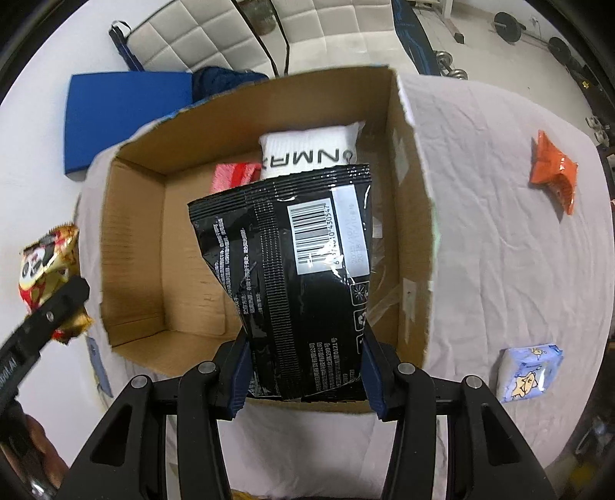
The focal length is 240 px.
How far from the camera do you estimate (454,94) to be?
0.658 ft

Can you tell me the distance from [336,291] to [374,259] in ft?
0.48

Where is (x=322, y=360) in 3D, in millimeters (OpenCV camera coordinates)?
(8, 44, 99)

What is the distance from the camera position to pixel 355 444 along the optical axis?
0.24m

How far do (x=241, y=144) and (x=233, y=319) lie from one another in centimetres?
21.3

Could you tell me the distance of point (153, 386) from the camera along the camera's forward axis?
0.07 meters

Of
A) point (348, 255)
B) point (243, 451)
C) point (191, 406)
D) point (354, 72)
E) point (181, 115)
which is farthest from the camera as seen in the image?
point (243, 451)

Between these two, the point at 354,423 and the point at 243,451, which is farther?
the point at 243,451

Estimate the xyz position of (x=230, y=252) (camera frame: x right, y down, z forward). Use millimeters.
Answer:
(-33, -4, 103)

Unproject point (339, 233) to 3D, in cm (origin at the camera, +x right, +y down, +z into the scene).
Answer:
(1.4, -1.2, 9.8)

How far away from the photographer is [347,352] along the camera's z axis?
0.323 ft

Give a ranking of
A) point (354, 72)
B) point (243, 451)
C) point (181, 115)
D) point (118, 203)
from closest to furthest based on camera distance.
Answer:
point (354, 72)
point (181, 115)
point (118, 203)
point (243, 451)

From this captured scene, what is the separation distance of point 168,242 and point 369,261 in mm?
309

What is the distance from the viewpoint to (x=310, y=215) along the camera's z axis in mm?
99

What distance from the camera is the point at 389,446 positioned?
8.86 inches

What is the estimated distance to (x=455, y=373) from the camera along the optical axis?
211 mm

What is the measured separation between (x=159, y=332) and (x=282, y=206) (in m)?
0.31

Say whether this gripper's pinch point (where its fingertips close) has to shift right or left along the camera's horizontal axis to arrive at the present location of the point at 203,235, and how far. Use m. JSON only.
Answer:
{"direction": "left", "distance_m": 0.049}

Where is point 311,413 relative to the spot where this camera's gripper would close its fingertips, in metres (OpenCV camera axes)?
(0.006, 0.152, 0.122)

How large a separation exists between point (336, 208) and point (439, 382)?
8.2 cm

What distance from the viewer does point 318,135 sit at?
0.631 ft

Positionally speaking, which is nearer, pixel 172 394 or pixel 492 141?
pixel 172 394

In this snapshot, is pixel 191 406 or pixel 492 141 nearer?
pixel 191 406

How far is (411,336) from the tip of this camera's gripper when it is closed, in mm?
88

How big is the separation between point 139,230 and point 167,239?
4.8cm

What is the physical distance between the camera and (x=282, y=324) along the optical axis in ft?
0.33

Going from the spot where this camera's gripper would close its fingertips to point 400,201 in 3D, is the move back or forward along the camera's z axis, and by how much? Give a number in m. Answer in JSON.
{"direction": "forward", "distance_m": 0.069}
